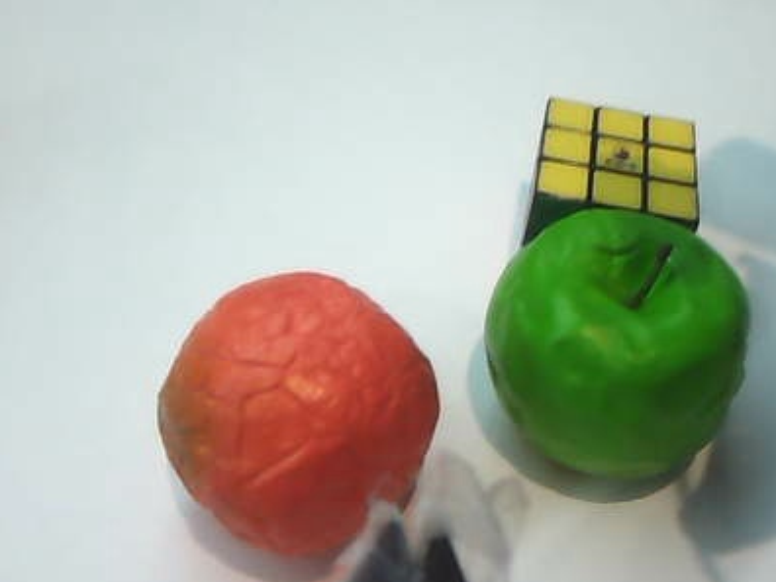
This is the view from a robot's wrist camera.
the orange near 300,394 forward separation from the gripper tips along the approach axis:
10cm
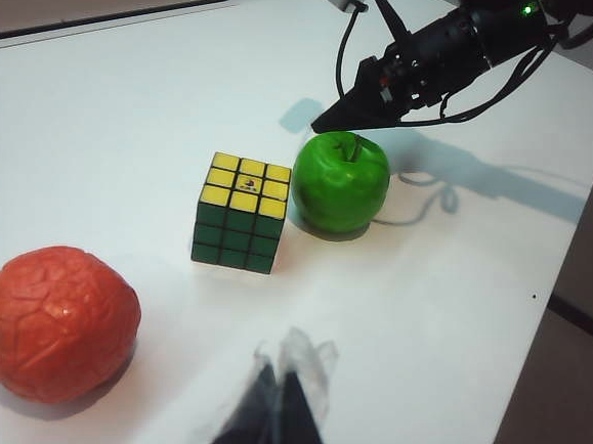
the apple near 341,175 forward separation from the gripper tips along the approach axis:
25cm
